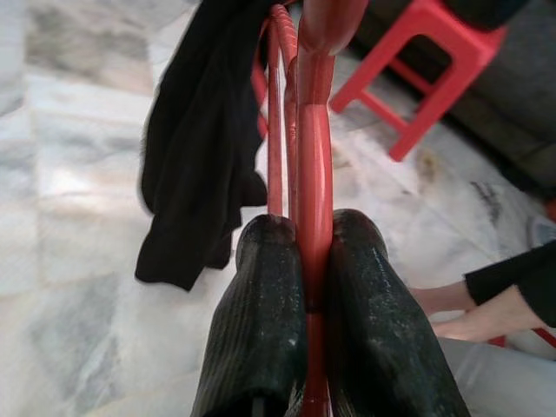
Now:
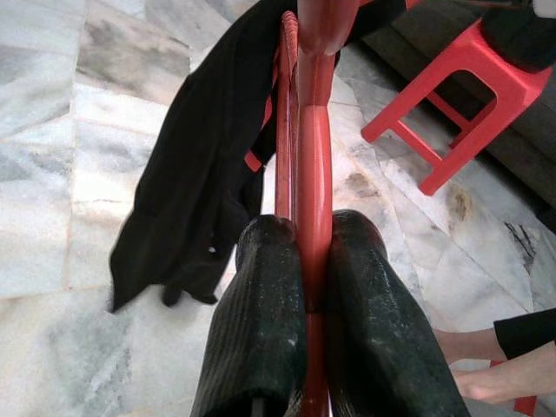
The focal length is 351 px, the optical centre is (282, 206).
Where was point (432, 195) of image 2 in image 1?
[401, 160]
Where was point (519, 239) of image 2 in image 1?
[486, 196]
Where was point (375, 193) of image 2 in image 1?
[346, 163]
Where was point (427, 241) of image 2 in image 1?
[399, 206]
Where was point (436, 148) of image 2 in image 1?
[402, 115]
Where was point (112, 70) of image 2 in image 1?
[65, 58]
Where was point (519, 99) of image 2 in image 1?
[477, 60]
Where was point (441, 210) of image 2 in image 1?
[411, 175]
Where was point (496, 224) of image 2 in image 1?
[463, 184]
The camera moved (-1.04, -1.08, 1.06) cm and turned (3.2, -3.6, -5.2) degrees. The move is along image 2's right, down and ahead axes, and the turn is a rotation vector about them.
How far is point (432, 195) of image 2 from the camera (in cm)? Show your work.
Match in image 1: (401, 160)
Lens distortion: small
Corrected for the turn = (401, 160) rotated by (-3.2, 3.6, 5.2) degrees = (428, 191)
Shift in x = 428 - 432 = -4 px, too small to triangulate
Depth by eye ~ 125.6 cm
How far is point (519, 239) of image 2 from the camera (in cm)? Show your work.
Match in image 1: (486, 196)
Lens distortion: small
Corrected for the turn = (486, 196) rotated by (-3.2, 3.6, 5.2) degrees = (516, 236)
Shift in x = 516 - 519 = -3 px, too small to triangulate
Depth by eye ~ 134.2 cm
